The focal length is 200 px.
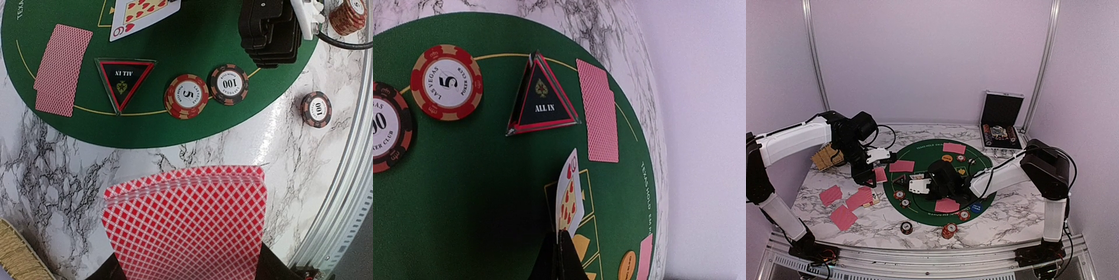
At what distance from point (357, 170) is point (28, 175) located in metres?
0.484

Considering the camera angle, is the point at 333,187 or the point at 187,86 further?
the point at 333,187

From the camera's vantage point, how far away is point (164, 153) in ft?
0.690

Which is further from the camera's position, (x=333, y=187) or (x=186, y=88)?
(x=333, y=187)

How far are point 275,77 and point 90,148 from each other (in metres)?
0.223

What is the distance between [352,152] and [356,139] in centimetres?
1.9

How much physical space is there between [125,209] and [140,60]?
0.169 meters

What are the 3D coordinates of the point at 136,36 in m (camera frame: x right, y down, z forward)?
(-0.057, -0.115, 0.185)

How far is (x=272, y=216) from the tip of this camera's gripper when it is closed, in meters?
0.175

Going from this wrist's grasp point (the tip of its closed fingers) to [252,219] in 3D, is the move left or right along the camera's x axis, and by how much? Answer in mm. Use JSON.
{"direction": "right", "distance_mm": 21}

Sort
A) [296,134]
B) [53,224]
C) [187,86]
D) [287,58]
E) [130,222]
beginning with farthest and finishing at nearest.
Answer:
[53,224] > [296,134] > [187,86] > [287,58] > [130,222]

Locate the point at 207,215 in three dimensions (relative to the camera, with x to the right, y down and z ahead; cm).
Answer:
(0.6, 2.4, 6.3)

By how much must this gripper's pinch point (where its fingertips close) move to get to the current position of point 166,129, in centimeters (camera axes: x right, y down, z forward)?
(-2.6, -6.8, 11.1)

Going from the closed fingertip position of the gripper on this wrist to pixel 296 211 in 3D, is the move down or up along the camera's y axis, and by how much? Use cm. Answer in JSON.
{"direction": "down", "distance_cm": 3.7}

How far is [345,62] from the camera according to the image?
190 mm

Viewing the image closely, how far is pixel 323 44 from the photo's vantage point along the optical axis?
18.6 centimetres

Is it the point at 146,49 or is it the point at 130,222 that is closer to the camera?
the point at 130,222

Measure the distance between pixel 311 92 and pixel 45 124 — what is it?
0.330m

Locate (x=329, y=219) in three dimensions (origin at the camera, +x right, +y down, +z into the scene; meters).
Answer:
(0.212, 0.114, 0.232)

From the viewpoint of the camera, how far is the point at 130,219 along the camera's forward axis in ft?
0.198

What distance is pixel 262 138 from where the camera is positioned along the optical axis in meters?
0.208

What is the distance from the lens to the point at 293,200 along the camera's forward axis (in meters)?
0.223

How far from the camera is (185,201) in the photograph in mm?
61

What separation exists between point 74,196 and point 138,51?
0.642 feet

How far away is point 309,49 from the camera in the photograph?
7.35 inches

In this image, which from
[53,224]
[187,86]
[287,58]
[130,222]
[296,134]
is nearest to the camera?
[130,222]

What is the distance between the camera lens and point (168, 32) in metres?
0.185
